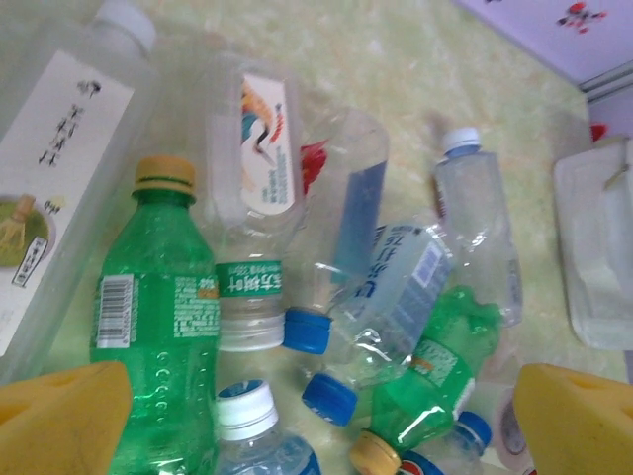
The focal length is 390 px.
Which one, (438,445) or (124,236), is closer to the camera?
(124,236)

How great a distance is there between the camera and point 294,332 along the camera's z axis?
9.04 inches

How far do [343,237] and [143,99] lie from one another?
134mm

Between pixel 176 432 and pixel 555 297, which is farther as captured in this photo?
pixel 555 297

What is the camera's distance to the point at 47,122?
0.159m

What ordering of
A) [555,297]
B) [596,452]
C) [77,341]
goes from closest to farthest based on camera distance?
[596,452], [77,341], [555,297]

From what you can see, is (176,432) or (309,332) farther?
(309,332)

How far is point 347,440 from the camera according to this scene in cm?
27.7

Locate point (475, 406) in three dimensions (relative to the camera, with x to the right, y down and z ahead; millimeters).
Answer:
(135, 143, 327)

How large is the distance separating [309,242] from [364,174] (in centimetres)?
6.6

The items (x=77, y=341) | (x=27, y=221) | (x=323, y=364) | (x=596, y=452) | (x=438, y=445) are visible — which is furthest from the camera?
(x=438, y=445)

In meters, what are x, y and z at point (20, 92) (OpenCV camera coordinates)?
(-0.120, -0.059, 0.156)

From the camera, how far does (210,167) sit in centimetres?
20.4

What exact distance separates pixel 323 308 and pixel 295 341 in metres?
0.027

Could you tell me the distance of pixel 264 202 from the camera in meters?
0.208

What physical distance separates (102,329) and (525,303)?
425 mm

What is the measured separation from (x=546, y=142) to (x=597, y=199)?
0.363 feet

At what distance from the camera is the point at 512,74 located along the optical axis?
512mm

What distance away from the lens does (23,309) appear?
0.145 meters

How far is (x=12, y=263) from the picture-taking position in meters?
0.145

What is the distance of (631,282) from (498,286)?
0.690 ft

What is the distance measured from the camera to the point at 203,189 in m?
0.210

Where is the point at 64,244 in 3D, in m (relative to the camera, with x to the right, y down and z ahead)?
(-0.103, 0.003, 0.158)
